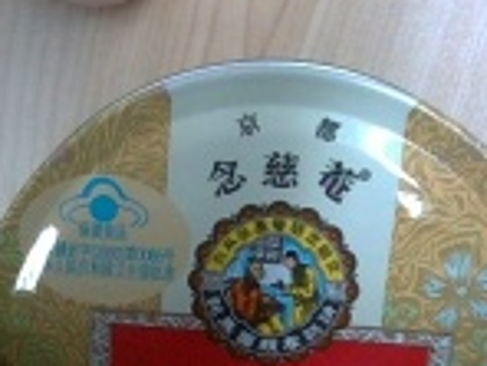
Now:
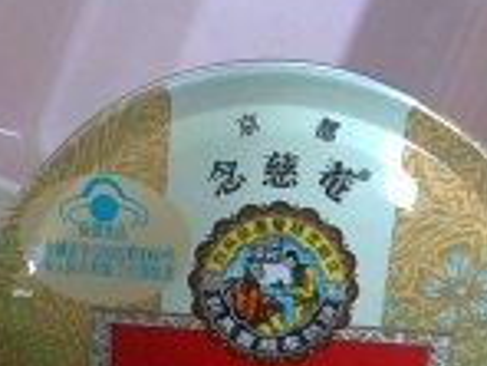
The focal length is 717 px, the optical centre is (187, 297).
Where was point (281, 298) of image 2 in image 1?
moved
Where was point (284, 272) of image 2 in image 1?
moved
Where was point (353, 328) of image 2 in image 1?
moved
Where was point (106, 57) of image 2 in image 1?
out of view
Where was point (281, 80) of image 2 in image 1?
moved
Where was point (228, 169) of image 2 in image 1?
moved
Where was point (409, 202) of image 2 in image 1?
moved
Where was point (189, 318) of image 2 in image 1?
moved
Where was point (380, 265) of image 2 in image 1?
moved
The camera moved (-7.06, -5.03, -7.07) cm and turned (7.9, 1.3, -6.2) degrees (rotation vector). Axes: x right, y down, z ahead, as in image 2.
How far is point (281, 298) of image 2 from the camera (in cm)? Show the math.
In image 1: it moved, so can't triangulate
Depth ≈ 7.8 cm
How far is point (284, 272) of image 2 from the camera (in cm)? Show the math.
In image 1: it moved, so can't triangulate
Depth ≈ 7.8 cm
